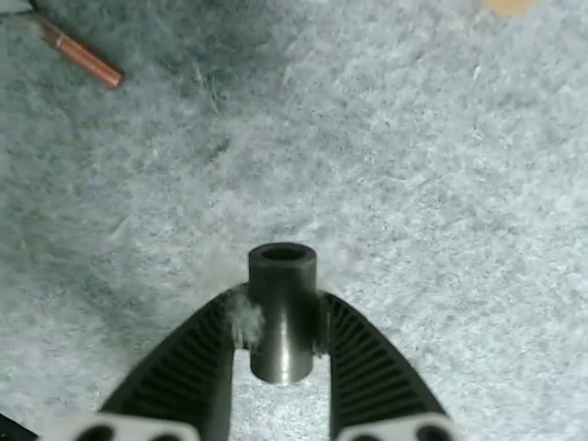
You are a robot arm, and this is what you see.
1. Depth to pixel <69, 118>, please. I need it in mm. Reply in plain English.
Seen from the camera, pixel <69, 118> lies at a depth of 205 mm.
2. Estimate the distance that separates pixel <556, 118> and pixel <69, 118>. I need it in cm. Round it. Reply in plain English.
The direct distance between pixel <556, 118> and pixel <69, 118> works out to 25 cm.
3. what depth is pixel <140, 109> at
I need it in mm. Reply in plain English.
In camera coordinates, pixel <140, 109> has a depth of 207 mm.
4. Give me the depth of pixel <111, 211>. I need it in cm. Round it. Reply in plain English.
Looking through the camera, pixel <111, 211> is about 22 cm away.
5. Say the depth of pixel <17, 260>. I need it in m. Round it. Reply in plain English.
From where the picture was taken, pixel <17, 260> is about 0.22 m away.
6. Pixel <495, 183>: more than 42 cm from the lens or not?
no
